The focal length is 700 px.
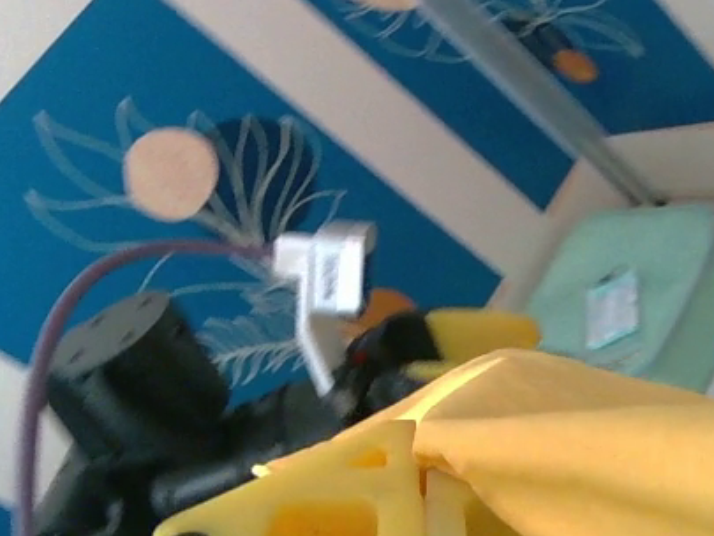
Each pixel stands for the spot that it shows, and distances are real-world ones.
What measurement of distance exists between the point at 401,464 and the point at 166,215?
763mm

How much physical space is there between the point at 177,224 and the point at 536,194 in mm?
491

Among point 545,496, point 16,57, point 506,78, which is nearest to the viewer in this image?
point 545,496

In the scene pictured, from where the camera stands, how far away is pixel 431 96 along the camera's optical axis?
0.898m

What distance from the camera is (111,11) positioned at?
768mm

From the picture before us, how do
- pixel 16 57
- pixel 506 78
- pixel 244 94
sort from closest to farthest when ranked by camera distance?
pixel 16 57, pixel 244 94, pixel 506 78

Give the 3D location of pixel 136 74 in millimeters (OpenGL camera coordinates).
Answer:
(-247, 217, -782)

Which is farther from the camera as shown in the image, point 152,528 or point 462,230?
point 462,230

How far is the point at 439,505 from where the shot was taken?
7.1 cm

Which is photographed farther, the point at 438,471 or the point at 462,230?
the point at 462,230

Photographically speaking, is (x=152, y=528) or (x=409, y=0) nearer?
(x=152, y=528)

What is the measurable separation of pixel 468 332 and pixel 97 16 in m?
0.598

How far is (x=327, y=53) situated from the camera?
2.787 ft

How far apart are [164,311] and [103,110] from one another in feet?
1.743

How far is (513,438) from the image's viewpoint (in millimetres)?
70

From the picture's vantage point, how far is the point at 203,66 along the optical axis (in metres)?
0.804

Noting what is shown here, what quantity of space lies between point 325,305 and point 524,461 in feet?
0.836

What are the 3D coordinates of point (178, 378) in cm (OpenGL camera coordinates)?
(-7.9, -4.8, -32.1)

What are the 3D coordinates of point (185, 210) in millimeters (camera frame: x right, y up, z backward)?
(-195, 67, -812)

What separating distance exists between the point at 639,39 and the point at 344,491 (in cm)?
78.7

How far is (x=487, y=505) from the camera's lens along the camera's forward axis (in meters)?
0.072

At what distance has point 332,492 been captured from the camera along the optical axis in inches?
2.93

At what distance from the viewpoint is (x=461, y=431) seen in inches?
3.00
